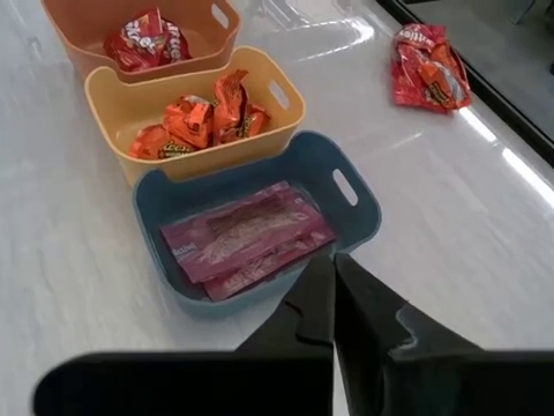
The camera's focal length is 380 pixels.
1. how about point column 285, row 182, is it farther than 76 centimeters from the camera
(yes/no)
no
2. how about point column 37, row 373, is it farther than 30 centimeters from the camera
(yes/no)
no
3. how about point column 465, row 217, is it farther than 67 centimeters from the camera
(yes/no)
no
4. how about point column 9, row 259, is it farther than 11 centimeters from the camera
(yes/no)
yes
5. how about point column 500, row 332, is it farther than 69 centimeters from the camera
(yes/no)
no
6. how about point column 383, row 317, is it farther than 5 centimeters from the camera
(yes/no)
yes
